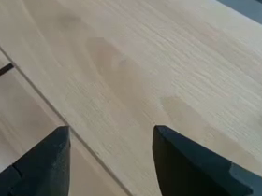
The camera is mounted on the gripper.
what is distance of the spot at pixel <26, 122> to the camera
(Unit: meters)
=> Depth: 0.397 meters.
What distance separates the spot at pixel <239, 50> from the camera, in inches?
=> The camera is 10.8 inches from the spot at pixel <239, 50>.
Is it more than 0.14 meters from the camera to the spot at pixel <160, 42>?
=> Yes.
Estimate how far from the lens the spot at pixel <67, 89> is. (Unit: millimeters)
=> Maybe 250 millimeters.
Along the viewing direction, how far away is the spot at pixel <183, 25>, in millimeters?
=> The depth is 289 millimeters.
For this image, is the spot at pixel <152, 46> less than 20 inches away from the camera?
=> Yes.
